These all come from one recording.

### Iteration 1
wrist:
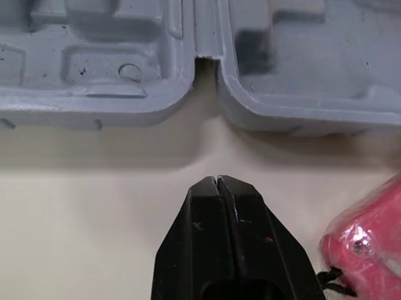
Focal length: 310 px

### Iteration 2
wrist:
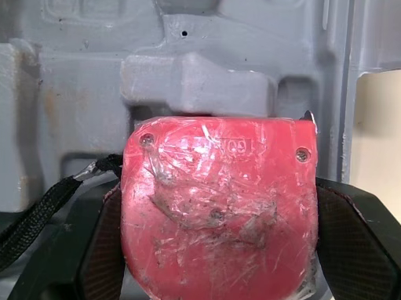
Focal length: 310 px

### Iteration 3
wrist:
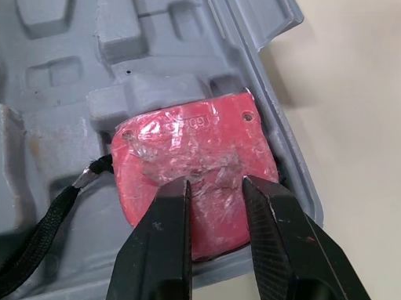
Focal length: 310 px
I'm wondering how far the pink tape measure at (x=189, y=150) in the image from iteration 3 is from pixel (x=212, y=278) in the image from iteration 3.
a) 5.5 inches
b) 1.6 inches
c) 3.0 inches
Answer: b) 1.6 inches
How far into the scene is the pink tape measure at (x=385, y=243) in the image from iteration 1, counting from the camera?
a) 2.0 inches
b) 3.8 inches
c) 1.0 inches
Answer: b) 3.8 inches
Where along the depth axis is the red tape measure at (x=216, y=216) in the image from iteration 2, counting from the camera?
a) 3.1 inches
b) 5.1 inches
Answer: a) 3.1 inches
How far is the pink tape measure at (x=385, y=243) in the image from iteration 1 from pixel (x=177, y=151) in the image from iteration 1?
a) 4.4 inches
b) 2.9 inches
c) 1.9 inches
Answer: b) 2.9 inches
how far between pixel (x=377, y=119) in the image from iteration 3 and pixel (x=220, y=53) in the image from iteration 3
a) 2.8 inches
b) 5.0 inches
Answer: a) 2.8 inches
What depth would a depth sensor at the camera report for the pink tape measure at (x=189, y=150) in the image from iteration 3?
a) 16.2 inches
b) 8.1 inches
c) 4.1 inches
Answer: c) 4.1 inches
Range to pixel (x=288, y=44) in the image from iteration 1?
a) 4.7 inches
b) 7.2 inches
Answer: a) 4.7 inches
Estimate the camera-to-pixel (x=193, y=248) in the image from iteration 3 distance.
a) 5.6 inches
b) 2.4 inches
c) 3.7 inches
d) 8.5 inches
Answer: c) 3.7 inches
